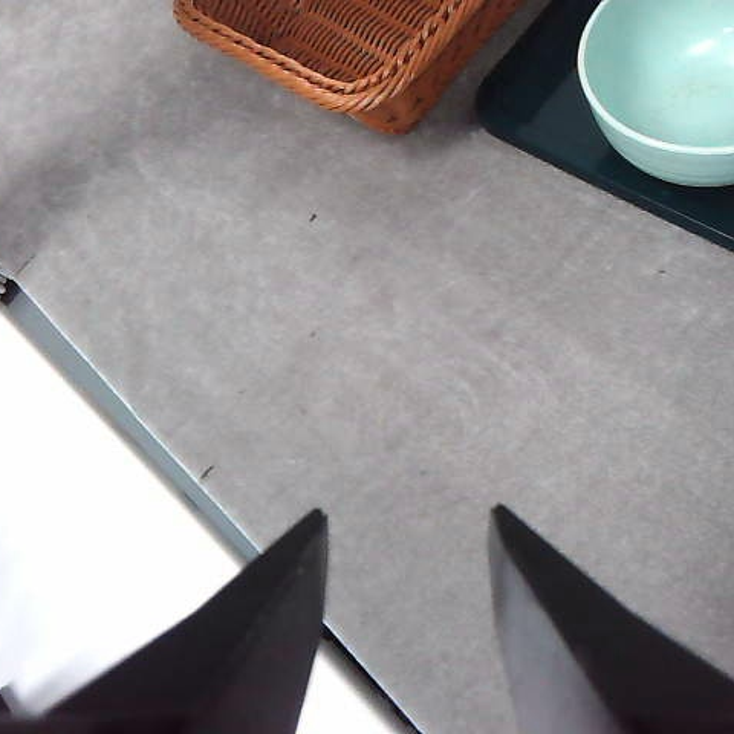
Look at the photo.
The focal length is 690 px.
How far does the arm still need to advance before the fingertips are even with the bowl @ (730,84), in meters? It's 0.265 m.
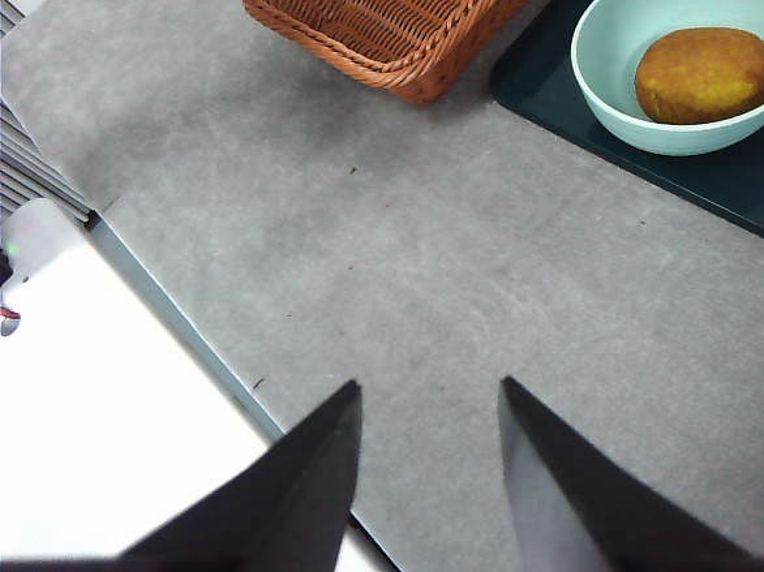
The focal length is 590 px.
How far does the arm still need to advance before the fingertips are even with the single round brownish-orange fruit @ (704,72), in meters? It's 0.218 m.
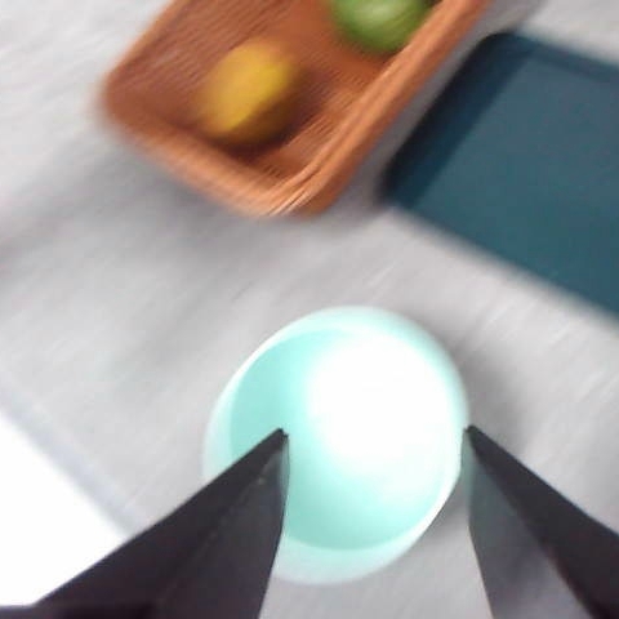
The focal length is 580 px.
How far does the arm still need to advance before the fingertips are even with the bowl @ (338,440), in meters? It's 0.170 m.
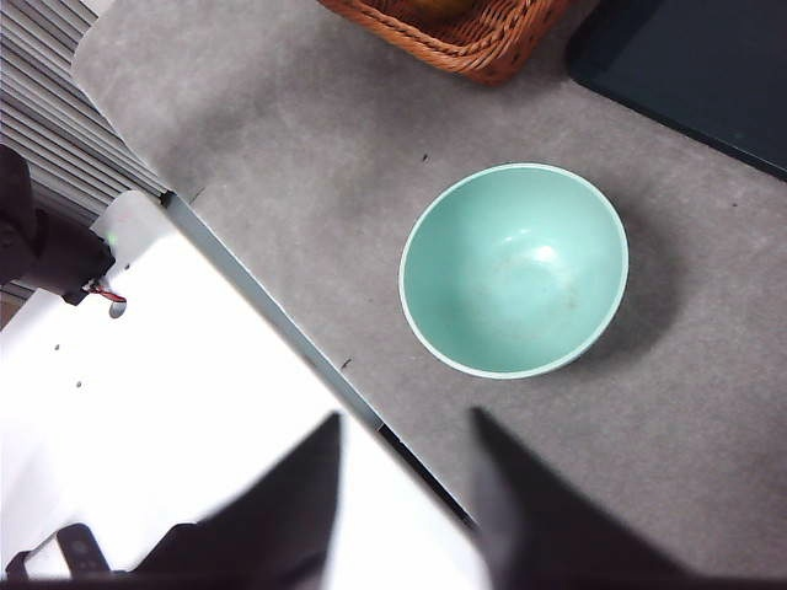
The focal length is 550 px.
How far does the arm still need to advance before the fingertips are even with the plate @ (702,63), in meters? It's 0.259 m.
